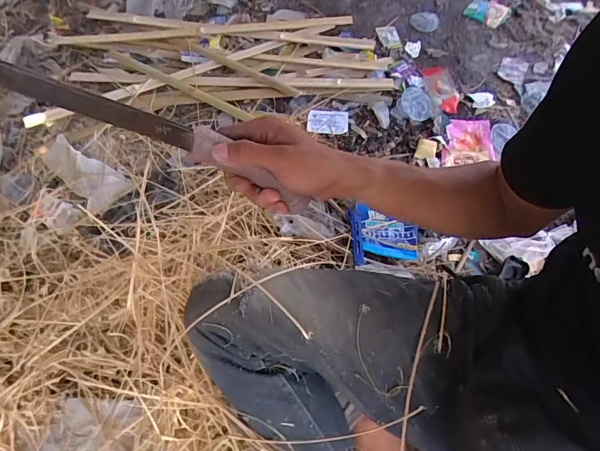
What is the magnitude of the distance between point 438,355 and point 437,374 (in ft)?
0.07

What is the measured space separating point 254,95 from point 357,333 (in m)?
0.76

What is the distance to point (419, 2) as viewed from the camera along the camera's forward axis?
3.879 feet

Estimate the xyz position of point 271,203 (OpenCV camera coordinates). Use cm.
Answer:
(-2.8, -2.2, 37.5)

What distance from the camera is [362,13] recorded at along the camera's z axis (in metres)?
1.16

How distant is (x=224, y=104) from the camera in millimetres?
1019

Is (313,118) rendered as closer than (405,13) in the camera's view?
Yes

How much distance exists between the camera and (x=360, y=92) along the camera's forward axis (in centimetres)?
102.9

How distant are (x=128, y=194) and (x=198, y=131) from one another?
60.7 centimetres

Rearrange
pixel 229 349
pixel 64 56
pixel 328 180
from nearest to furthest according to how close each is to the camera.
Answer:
pixel 328 180
pixel 229 349
pixel 64 56

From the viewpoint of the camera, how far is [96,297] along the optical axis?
0.67 metres

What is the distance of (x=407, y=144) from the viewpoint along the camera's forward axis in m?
0.94

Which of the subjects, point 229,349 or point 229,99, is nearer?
point 229,349

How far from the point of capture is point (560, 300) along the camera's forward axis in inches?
17.37

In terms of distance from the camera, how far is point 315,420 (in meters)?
0.53

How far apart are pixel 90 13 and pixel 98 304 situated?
3.324 ft

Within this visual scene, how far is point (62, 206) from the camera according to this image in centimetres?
85.1

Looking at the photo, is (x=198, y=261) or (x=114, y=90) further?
(x=114, y=90)

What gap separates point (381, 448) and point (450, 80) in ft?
3.04

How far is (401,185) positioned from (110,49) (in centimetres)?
108.9

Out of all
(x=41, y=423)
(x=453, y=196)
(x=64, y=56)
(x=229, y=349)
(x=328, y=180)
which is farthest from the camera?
(x=64, y=56)

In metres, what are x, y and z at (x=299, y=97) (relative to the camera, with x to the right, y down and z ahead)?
(-0.001, -0.340, 1.012)

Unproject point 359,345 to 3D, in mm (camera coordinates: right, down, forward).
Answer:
(77, 154, 493)
